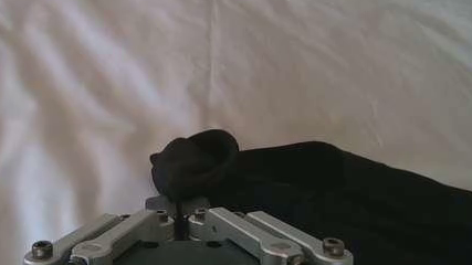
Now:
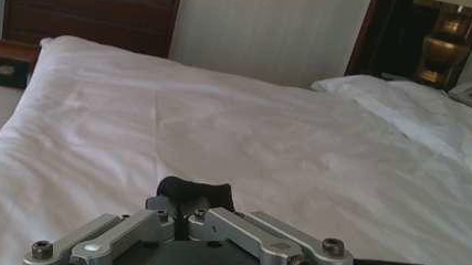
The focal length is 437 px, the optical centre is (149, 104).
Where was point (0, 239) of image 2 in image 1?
[28, 7]
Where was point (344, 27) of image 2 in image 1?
out of view
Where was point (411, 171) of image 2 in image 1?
out of view
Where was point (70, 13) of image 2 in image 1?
out of view
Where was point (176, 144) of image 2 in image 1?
out of view
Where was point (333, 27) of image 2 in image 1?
out of view
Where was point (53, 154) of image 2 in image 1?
out of view
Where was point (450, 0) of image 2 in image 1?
out of view
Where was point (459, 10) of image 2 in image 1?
out of view
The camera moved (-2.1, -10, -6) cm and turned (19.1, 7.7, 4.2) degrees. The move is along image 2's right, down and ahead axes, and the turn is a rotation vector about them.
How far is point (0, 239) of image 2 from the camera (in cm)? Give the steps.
Same point in image 1: (28, 7)
Lens distortion: small
With the camera's turn undone = (28, 7) rotated by (-19.1, -7.7, -4.2) degrees = (-38, 165)
Disparity in y = 165 − 239 = -74 px
Pixels from centre = 165 − 104 = 61 px
Depth = (focal length × move down − pixels from centre × move ahead) / disparity = (437 × (-10) − 61 × (-6)) / (-74) = (-4370 − (-366)) / (-74) = -4004 / (-74) = 54.1 cm
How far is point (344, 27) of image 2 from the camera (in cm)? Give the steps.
Same point in image 1: out of view, so can't triangulate
Depth ≈ 351.2 cm
